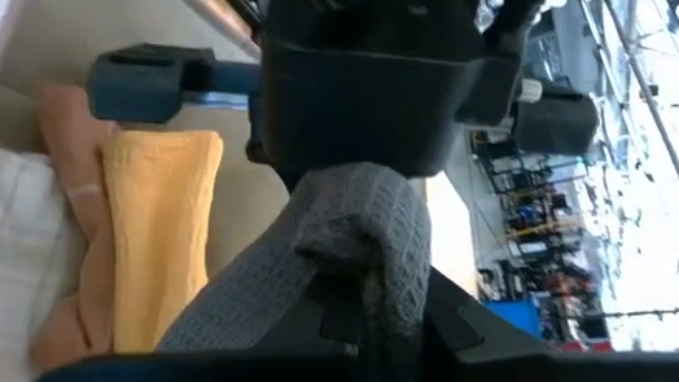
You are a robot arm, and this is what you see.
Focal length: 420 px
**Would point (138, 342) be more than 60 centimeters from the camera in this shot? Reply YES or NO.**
NO.

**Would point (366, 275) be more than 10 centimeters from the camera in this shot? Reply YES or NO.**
NO.

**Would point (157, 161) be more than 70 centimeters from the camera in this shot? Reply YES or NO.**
NO.

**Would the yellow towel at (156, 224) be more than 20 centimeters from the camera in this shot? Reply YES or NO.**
YES.

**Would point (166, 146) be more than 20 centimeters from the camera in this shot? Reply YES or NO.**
YES.

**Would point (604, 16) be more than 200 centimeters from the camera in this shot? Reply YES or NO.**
YES.

